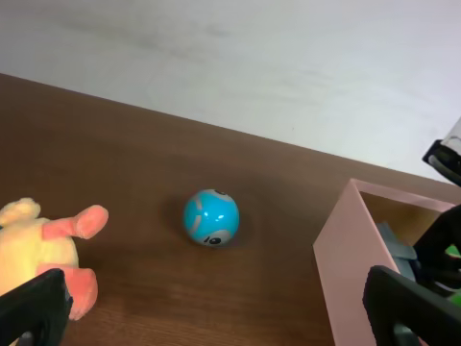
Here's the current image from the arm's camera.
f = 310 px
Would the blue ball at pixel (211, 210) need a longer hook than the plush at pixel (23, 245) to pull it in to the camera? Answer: yes
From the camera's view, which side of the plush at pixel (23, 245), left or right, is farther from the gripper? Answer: left
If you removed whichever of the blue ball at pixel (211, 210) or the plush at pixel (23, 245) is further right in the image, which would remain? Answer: the plush
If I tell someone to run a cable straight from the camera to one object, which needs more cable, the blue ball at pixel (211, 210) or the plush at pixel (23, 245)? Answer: the blue ball
